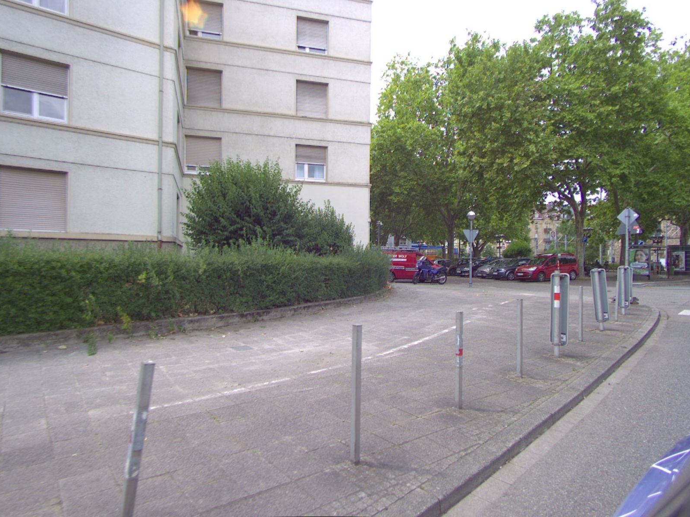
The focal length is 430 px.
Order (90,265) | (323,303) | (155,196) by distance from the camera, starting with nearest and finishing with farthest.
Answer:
(90,265)
(323,303)
(155,196)

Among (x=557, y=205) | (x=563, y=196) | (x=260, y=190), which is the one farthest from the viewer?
(x=557, y=205)

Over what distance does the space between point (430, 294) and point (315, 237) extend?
4.26 m

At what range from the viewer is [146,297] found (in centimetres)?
689

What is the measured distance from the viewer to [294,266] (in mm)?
9617

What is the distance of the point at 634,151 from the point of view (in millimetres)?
27279

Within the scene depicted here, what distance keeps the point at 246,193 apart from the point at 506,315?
273 inches

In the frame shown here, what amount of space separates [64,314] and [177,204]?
9.98 metres

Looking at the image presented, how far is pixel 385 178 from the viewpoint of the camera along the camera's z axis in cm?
3982

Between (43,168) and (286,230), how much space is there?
7.25 meters

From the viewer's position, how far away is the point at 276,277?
917 centimetres

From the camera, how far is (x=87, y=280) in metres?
6.34

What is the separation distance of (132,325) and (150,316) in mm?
450

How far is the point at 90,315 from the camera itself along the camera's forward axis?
613 centimetres

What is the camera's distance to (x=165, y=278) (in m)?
7.18

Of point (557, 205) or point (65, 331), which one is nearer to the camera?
point (65, 331)

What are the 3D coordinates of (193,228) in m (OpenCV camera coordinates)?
(-4.38, -0.85, 12.17)

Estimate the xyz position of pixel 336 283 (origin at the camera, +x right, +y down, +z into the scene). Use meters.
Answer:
(-0.24, 0.62, 11.21)

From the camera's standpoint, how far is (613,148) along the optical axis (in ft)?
89.2

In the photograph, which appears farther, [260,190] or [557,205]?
[557,205]

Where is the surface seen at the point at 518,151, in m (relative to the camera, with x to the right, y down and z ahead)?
(9.69, -5.80, 24.47)

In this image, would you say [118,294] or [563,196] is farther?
[563,196]

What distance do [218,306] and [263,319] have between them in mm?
945
